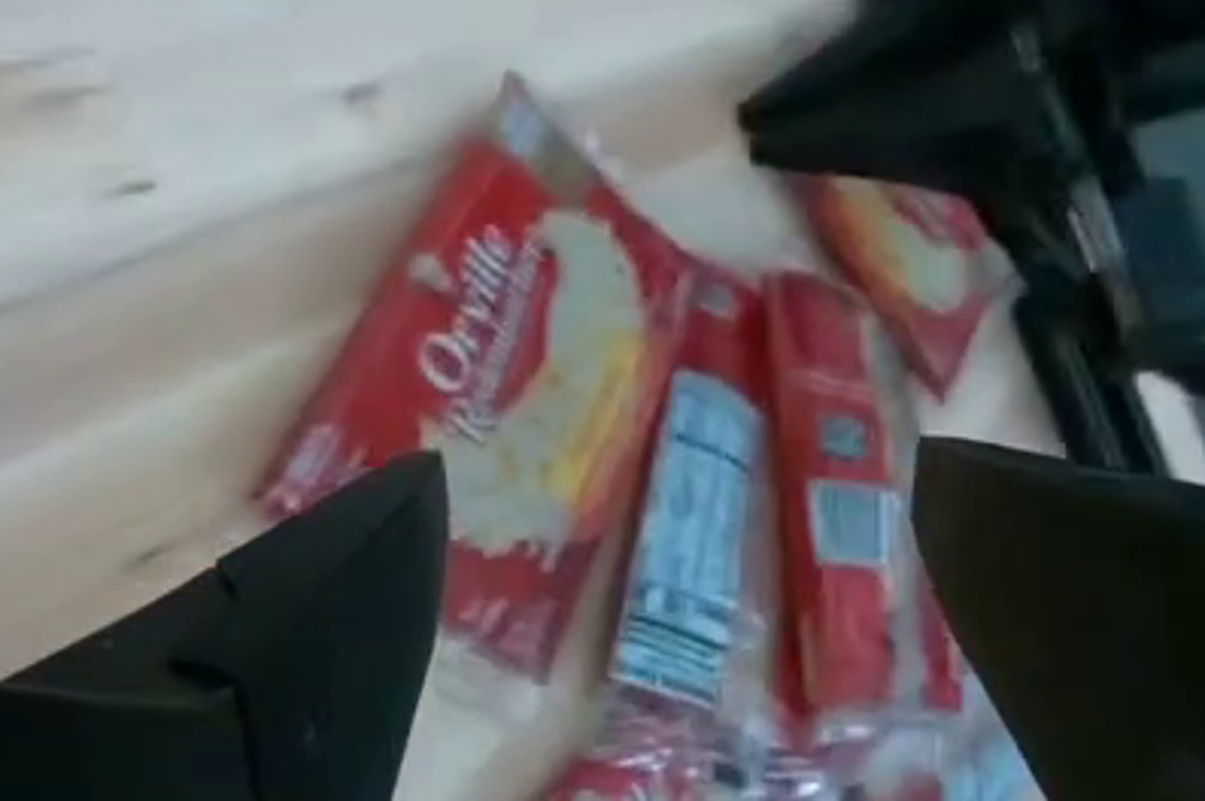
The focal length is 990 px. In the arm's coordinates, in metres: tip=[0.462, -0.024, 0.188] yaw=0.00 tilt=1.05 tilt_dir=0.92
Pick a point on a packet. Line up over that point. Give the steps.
Packet: pixel (878, 669)
Spot straight below the gripper: (61, 624)
Gap right in the picture ≈ 0.268 m
Gap up in the picture ≈ 0.002 m
Picture right, in the arm's axes = (cos(yaw), sin(yaw)) = (cos(0.00), sin(0.00)) = (1.000, 0.000)
Picture up, in the arm's axes = (-sin(yaw), cos(yaw)) = (0.000, 1.000)
Move = gap right × picture right + gap up × picture up = 0.268 × (1.000, 0.000) + 0.002 × (0.000, 1.000) = (0.268, 0.002) m
New position = tip + move = (0.462, -0.024) + (0.268, 0.002) = (0.730, -0.022) m
Length of the move = √(0.268² + 0.002²) = 0.268 m
Lined up already (within 0.02 m)? 0.268 ≥ 0.02, so no
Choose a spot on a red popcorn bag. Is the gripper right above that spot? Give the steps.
Red popcorn bag: pixel (502, 365)
Spot straight below the gripper: (61, 624)
Gap right in the picture ≈ 0.096 m
Gap up in the picture ≈ 0.080 m
Picture right, in the arm's axes = (cos(yaw), sin(yaw)) = (cos(0.00), sin(0.00)) = (1.000, 0.000)
Picture up, in the arm's axes = (-sin(yaw), cos(yaw)) = (0.000, 1.000)
Move = gap right × picture right + gap up × picture up = 0.096 × (1.000, 0.000) + 0.080 × (0.000, 1.000) = (0.096, 0.080) m
New position = tip + move = (0.462, -0.024) + (0.096, 0.080) = (0.558, 0.056) m
Length of the move = √(0.096² + 0.080²) = 0.125 m
Lined up (within 0.02 m)? 0.125 ≥ 0.02, so no
